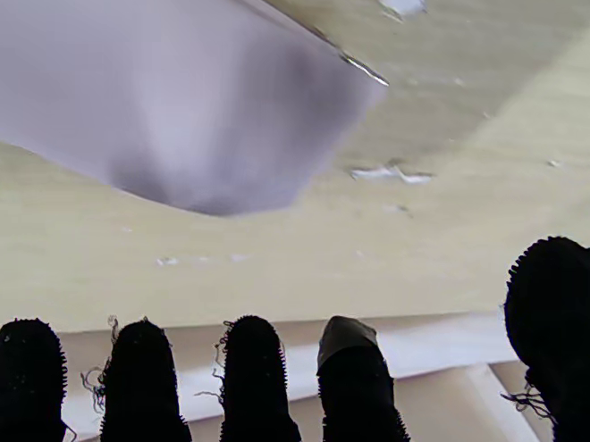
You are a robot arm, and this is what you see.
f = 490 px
lens-to-point at [254, 276] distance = 376 mm.
estimated depth of the point at [533, 151] = 237 mm.
the point at [392, 243] camera depth = 338 mm.
the point at [579, 112] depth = 209 mm.
